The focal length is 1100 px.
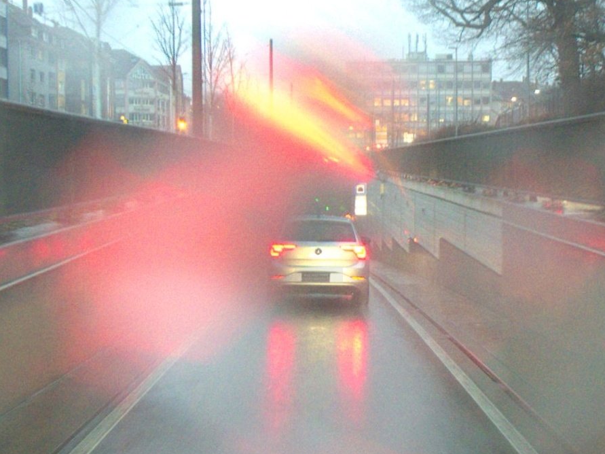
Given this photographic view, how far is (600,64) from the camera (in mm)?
38277

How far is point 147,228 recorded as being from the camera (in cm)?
1408

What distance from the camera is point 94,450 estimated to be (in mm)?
6839

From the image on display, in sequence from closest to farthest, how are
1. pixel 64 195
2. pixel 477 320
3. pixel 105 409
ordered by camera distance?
pixel 105 409 < pixel 64 195 < pixel 477 320

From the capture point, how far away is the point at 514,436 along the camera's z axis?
24.3 feet

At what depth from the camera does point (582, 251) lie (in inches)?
440

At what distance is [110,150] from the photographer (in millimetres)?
12609

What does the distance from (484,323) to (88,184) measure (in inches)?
236

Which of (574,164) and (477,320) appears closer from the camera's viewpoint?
(574,164)

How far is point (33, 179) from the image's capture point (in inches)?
369

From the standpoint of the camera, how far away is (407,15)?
191 feet

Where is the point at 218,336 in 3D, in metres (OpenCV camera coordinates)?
(-1.28, 1.60, 16.98)

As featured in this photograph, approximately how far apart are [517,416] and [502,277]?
820 cm

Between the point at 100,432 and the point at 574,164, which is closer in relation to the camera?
the point at 100,432

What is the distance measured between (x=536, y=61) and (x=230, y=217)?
26.3 m

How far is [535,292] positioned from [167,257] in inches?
214

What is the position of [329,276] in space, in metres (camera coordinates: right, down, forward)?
(0.42, 0.74, 17.07)

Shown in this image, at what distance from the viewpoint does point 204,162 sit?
23118mm

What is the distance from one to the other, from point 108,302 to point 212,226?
1094cm

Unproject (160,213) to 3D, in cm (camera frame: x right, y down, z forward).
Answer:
(-193, -17, 1502)

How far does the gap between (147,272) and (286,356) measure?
3.88m

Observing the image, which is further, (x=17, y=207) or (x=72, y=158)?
(x=72, y=158)

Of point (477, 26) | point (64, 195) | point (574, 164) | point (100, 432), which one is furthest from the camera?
point (477, 26)
